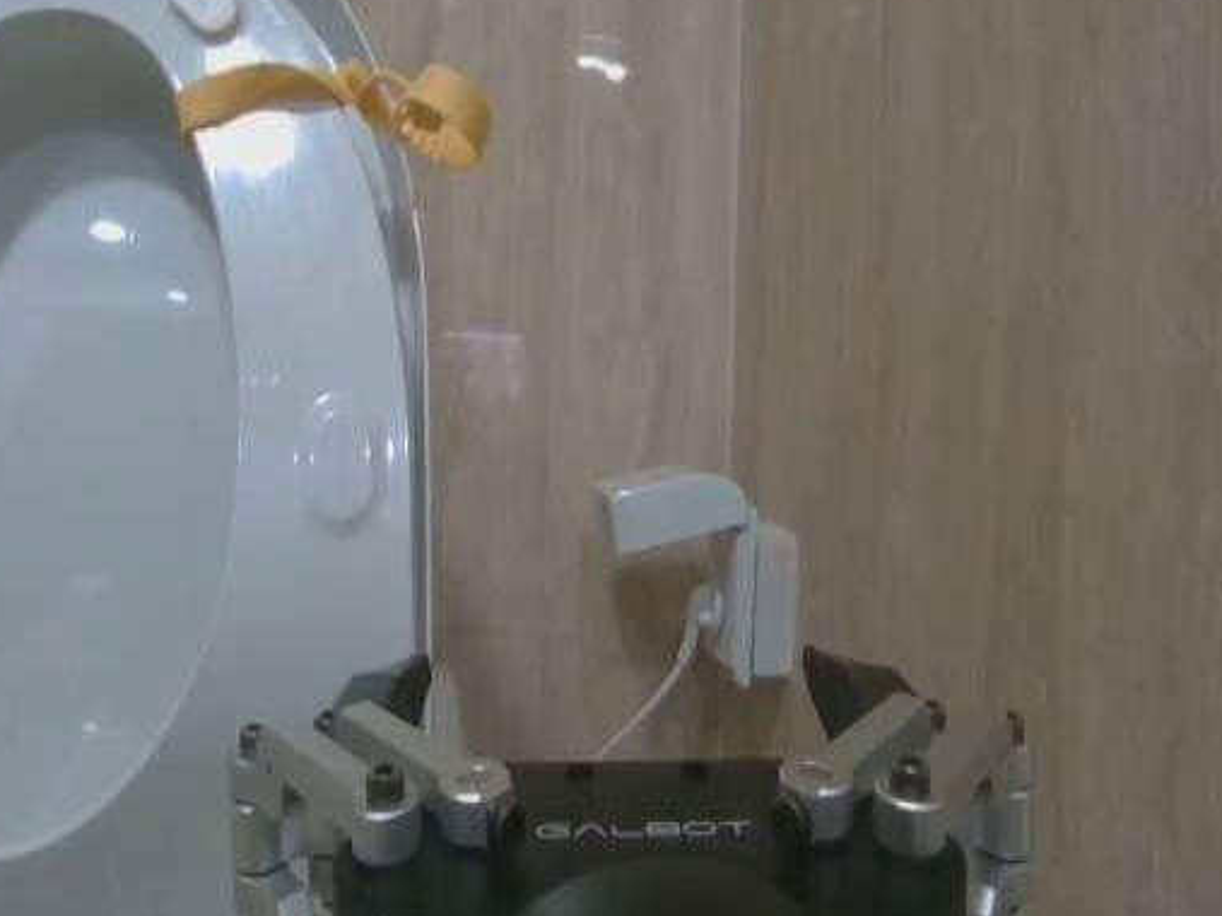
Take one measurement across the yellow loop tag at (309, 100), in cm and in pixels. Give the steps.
True size: about 14.9 cm
Endpoints: (190, 86), (489, 121)
Size in the image = sqrt((489 - 190)^2 + (121 - 86)^2) = 301 px
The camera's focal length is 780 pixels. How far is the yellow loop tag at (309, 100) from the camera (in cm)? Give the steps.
Distance from the camera = focal length * true size / size in the image = 780 * 14.9 / 301 = 38.6 cm
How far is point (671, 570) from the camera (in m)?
0.696
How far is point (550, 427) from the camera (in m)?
0.682
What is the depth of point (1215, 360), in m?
0.306
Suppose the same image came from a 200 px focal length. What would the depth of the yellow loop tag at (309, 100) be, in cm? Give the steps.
Distance from the camera = focal length * true size / size in the image = 200 * 14.9 / 301 = 9.9 cm
